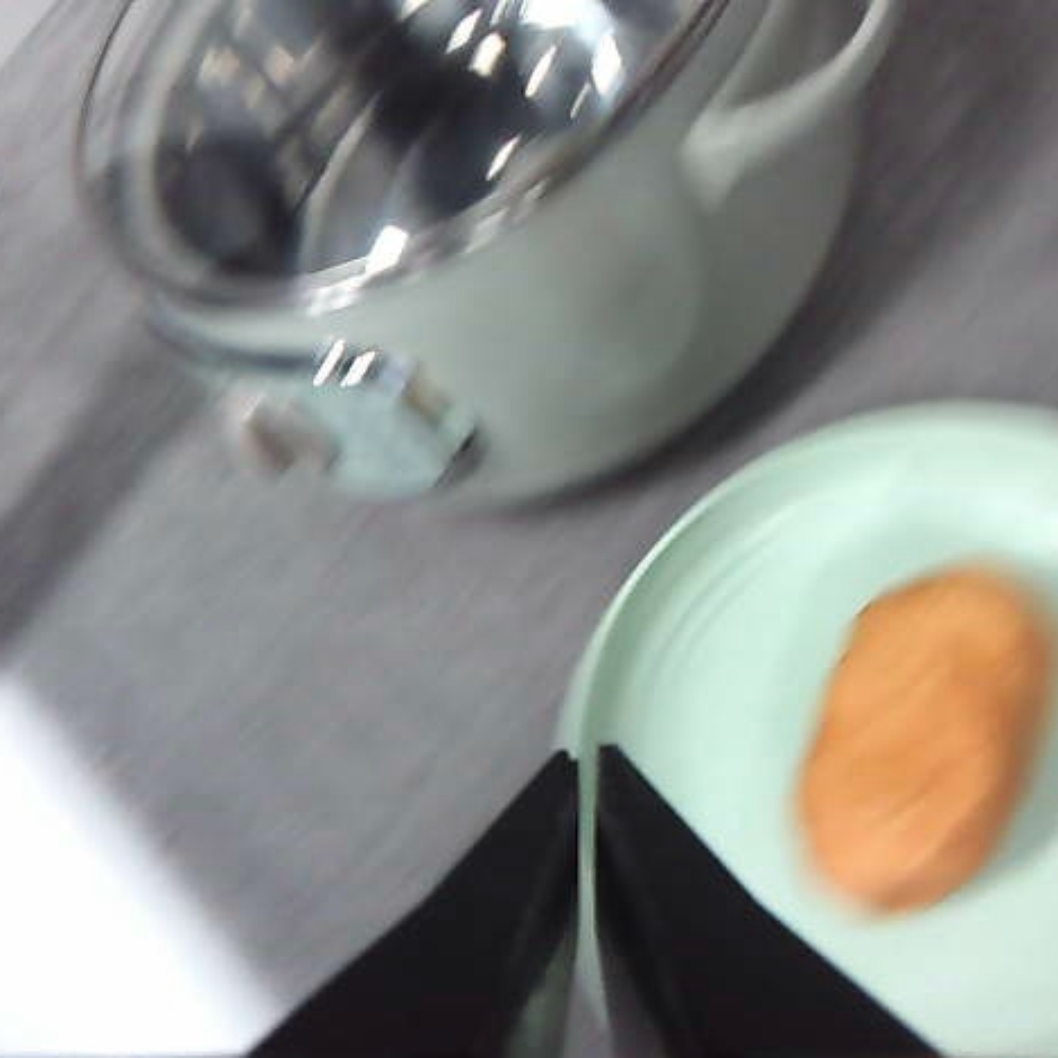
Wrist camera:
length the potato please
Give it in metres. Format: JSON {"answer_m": 0.099}
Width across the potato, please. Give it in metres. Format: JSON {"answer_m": 0.058}
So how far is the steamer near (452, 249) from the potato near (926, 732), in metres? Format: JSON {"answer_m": 0.170}
